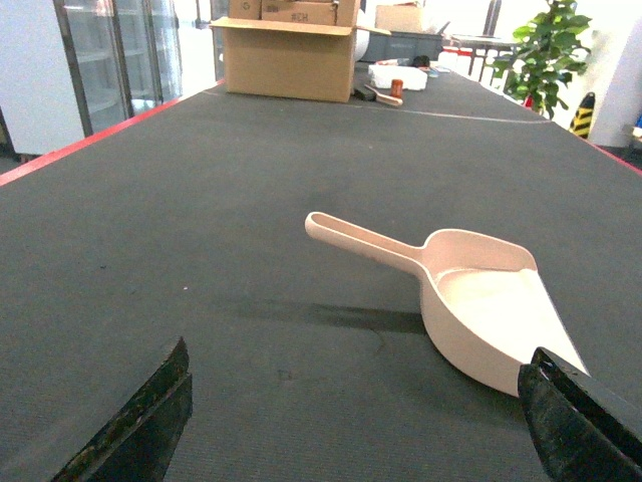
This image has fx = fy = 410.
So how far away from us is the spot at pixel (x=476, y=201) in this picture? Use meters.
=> 0.731
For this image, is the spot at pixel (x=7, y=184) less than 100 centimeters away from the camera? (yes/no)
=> yes
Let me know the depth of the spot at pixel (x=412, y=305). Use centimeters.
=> 43.7
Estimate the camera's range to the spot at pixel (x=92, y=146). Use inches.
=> 33.3
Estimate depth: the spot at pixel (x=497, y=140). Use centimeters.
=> 112.0
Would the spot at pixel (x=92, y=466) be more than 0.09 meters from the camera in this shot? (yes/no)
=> no
